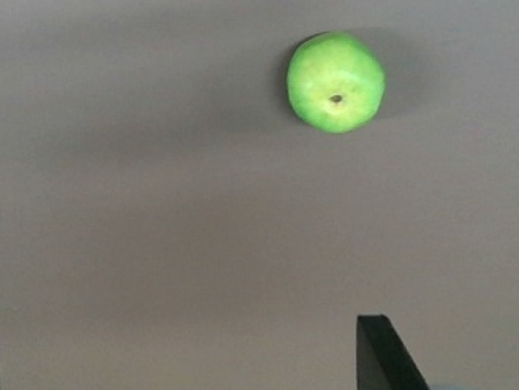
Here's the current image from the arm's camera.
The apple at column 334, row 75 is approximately three inches in width.
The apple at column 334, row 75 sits eighteen inches from the camera.
